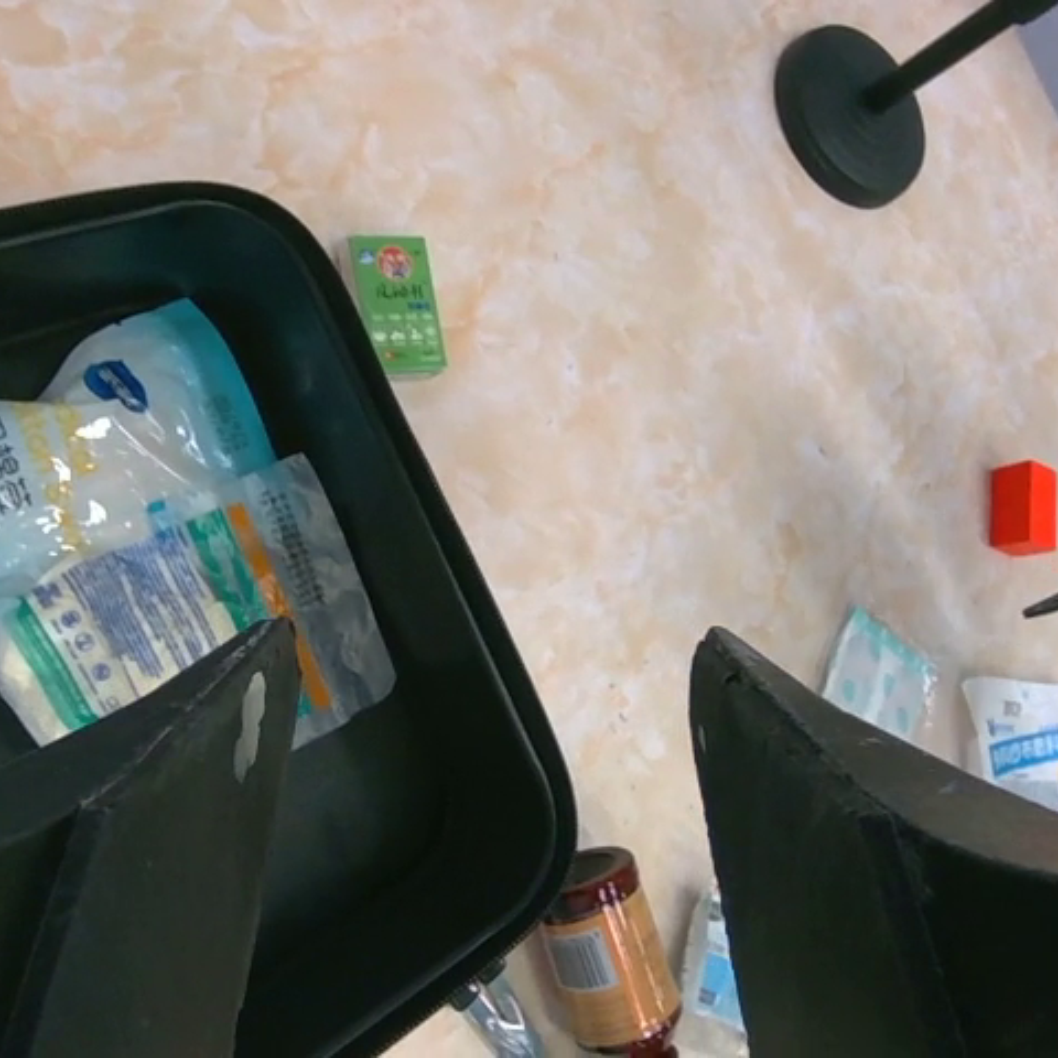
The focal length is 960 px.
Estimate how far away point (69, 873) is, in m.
0.071
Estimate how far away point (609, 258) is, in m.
0.466
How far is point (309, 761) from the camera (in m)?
0.350
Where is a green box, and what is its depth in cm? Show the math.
Pixel: (395, 292)
Edges: (384, 235), (410, 376)
Span in the image = √((410 - 384)² + (376 - 235)²) = 143 px
Actual span ≈ 6.0 cm
Depth = focal length × actual span / span in the image = 960 × 6.0 / 143 = 40.3 cm
